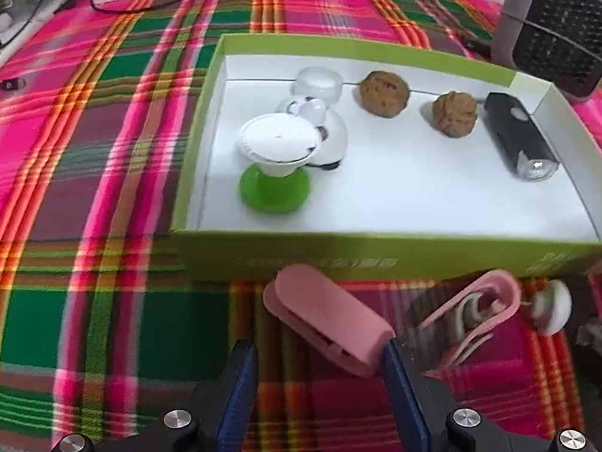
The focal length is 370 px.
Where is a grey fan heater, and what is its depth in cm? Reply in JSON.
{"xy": [560, 25], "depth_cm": 20.7}
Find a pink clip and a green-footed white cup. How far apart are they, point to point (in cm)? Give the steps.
Pink clip: pixel (330, 320), depth ≈ 11.8 cm
Green-footed white cup: pixel (273, 151), depth ≈ 13.7 cm
Difference across the image ≈ 6.5 cm
Depth difference = 13.7 - 11.8 = 1.9 cm
Total distance = sqrt(difference across the image^2 + depth difference^2) = sqrt(6.5^2 + 1.9^2) = 6.8 cm
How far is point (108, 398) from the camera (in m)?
0.114
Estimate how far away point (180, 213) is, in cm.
11.8
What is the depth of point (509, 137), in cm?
19.5
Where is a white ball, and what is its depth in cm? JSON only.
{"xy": [550, 305], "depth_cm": 13.5}
